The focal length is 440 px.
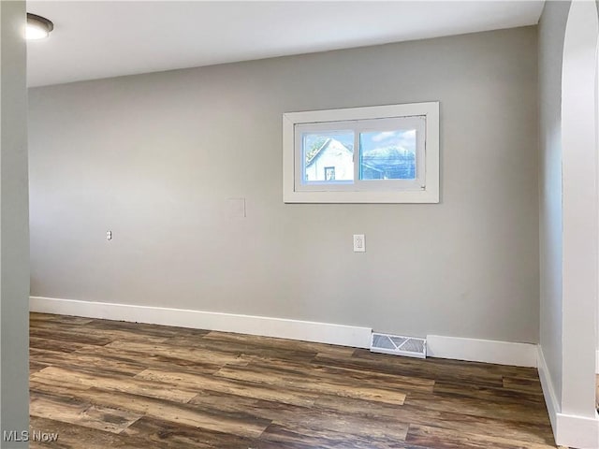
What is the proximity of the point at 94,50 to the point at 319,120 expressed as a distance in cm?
179

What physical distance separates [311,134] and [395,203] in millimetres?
862

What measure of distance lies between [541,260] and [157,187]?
10.2 feet

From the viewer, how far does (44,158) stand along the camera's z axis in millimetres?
4457

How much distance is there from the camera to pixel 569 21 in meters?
1.83

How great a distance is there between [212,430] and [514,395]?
1.67 meters

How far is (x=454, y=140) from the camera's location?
3066 mm

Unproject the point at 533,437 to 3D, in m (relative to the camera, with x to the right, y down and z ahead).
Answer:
(1.09, 0.99, 2.05)

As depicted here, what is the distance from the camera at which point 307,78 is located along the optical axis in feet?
11.3

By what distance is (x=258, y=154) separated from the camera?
11.8 ft

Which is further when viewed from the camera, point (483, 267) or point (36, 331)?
point (36, 331)

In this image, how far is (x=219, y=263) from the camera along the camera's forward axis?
378 centimetres

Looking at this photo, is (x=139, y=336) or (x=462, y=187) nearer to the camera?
(x=462, y=187)

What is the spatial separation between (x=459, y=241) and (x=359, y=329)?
0.97m

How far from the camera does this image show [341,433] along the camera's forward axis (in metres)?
2.08

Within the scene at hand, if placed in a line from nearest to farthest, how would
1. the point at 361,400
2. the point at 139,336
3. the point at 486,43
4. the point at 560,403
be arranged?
the point at 560,403
the point at 361,400
the point at 486,43
the point at 139,336

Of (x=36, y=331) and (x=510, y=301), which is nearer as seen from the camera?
(x=510, y=301)

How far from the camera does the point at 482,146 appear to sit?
3.00 metres

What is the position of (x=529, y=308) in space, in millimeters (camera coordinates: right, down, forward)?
(1532, 559, 2938)

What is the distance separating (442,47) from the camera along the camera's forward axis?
3.08 metres

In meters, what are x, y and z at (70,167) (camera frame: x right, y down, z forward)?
(-2.26, -0.56, 4.34)

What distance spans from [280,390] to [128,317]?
2167 millimetres

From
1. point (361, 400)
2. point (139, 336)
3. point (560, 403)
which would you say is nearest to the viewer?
point (560, 403)
